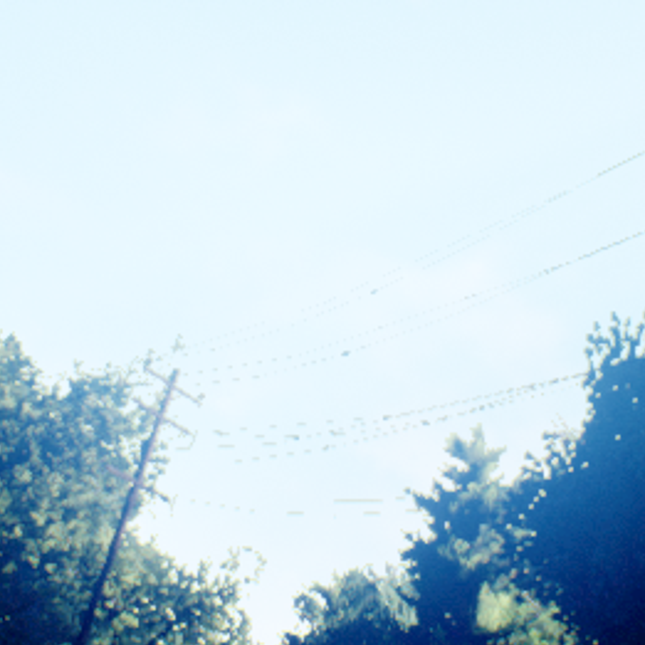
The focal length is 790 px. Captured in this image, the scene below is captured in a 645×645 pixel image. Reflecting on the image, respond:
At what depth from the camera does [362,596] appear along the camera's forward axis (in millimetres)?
64315

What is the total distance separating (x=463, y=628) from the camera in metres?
45.1

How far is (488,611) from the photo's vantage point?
4439cm

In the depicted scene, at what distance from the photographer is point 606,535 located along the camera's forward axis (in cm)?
3486

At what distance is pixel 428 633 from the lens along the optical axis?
4503cm

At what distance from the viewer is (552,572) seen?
3184 centimetres

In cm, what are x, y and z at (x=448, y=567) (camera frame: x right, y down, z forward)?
(692, 1288, 4477)

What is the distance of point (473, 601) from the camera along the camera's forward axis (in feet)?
148

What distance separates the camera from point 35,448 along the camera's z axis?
46.4m

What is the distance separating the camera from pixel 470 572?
149ft
